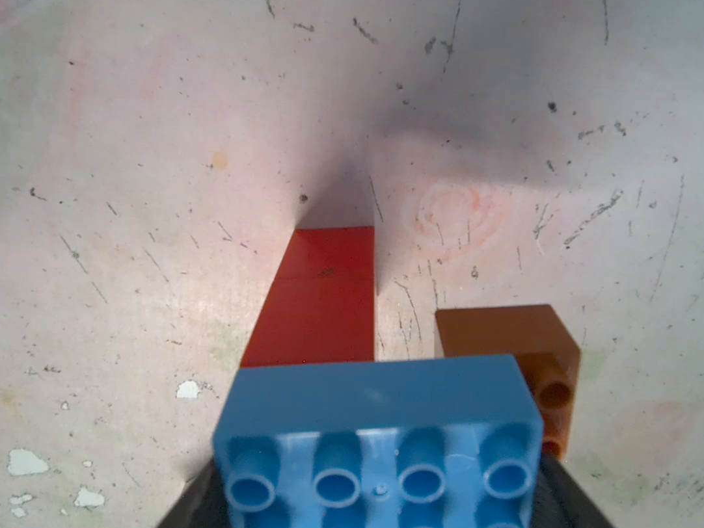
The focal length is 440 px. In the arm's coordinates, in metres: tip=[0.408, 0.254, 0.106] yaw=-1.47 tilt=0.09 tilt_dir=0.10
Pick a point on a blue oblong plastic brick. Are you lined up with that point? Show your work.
Blue oblong plastic brick: pixel (418, 438)
Spot straight below the gripper: (373, 472)
Gap right in the image ≈ 0.008 m
Gap up in the image ≈ 0.020 m
Image right, in the arm's axes = (cos(yaw), sin(yaw)) = (cos(-1.47), sin(-1.47)) = (0.101, -0.995)
Image up, in the arm's axes = (-sin(yaw), cos(yaw)) = (0.995, 0.101)
Move = gap right · image right + gap up · image up = 0.008 · (0.101, -0.995) + 0.020 · (0.995, 0.101) = (0.021, -0.006) m
Target = tip + move = (0.408, 0.254) + (0.021, -0.006) = (0.429, 0.248) m
Length of the move = √(0.021² + (-0.006)²) = 0.022 m
Lined up (within 0.02 m)? 0.022 ≥ 0.02, so no
